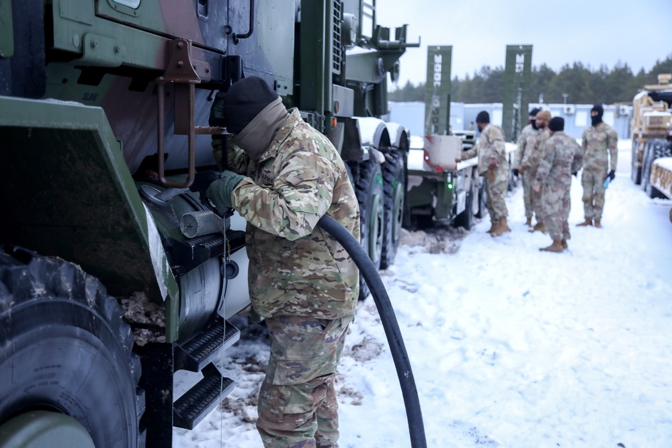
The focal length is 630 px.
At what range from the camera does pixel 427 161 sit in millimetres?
8414

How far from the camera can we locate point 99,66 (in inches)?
89.4

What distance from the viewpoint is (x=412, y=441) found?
2574 millimetres

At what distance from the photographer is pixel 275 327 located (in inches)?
106

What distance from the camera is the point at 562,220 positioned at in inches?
326

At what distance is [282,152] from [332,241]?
0.43 meters

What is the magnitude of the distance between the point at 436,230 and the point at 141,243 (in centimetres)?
832

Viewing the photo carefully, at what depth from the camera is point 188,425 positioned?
2.30m

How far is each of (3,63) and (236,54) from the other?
1.49m

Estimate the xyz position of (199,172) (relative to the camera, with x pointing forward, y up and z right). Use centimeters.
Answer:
(285, 23, -61)

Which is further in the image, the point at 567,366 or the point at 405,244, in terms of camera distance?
the point at 405,244

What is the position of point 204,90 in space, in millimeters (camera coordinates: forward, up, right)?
(2994, 634, -623)

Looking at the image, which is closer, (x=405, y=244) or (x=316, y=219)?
(x=316, y=219)

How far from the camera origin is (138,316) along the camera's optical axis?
2.10m

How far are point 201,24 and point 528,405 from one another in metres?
2.79

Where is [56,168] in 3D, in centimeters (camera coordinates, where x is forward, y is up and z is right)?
(172, 15, -76)

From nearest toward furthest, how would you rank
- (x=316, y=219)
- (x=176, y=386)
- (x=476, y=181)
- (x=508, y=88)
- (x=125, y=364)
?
(x=125, y=364), (x=316, y=219), (x=176, y=386), (x=476, y=181), (x=508, y=88)

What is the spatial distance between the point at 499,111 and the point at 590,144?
3233cm

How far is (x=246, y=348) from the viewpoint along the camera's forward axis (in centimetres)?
447

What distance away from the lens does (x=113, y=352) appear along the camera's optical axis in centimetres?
187

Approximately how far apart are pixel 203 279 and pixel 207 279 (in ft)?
0.13

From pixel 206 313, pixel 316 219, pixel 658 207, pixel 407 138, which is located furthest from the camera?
pixel 658 207

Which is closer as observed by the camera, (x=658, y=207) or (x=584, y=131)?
(x=584, y=131)
